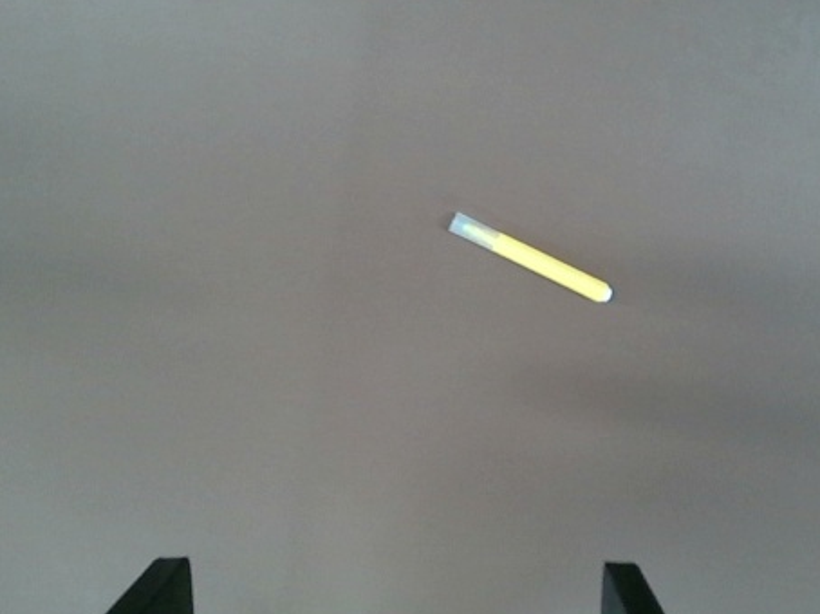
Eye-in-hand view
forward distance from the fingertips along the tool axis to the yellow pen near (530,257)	373 mm.
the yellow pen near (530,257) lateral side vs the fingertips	Right.
